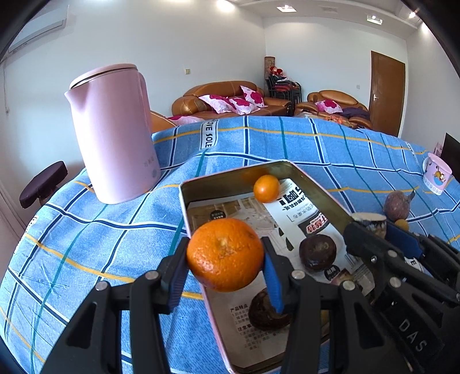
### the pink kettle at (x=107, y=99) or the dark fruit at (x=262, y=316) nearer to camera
The dark fruit.

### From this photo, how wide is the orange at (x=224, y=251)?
Around 4.3 cm.

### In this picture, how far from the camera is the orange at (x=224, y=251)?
Around 8.9 cm.

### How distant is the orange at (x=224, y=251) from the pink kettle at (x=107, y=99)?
Around 24.2 cm.

